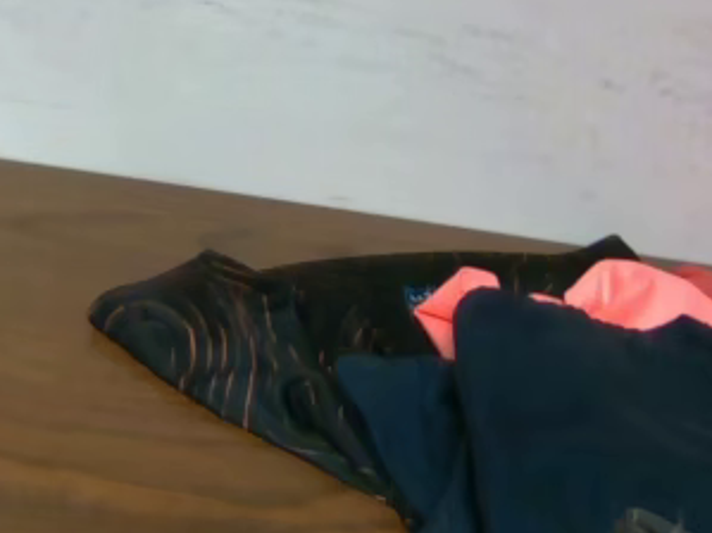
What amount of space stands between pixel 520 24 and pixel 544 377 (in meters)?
0.27

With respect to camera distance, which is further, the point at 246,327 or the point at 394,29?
the point at 394,29

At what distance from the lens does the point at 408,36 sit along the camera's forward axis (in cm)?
55.4

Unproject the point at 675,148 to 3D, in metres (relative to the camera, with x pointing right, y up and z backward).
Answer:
(0.231, 0.086, -0.625)

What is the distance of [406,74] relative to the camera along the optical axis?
1.859ft

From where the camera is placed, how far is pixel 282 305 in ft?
1.49

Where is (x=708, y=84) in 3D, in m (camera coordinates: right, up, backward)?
(0.244, 0.128, -0.603)

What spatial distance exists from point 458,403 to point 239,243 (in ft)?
0.68

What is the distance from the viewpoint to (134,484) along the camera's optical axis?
0.32 metres

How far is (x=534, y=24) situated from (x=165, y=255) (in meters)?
0.30

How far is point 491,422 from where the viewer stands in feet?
1.19

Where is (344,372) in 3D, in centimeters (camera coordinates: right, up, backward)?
(-0.8, -5.6, -41.0)

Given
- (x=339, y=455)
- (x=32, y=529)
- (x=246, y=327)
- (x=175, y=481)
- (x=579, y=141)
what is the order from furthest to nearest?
1. (x=579, y=141)
2. (x=246, y=327)
3. (x=339, y=455)
4. (x=175, y=481)
5. (x=32, y=529)

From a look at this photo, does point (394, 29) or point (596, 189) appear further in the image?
point (596, 189)

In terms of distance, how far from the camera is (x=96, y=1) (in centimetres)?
50.9

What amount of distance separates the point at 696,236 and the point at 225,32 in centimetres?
40.2

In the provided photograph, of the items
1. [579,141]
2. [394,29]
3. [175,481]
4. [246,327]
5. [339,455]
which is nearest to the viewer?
[175,481]

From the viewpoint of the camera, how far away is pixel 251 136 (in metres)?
0.57

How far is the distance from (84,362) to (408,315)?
7.77 inches

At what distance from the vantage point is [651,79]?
1.952 feet

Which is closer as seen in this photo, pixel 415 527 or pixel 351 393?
pixel 415 527

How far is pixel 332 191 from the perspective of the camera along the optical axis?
60.2cm

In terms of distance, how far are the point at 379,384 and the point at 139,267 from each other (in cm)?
17.5
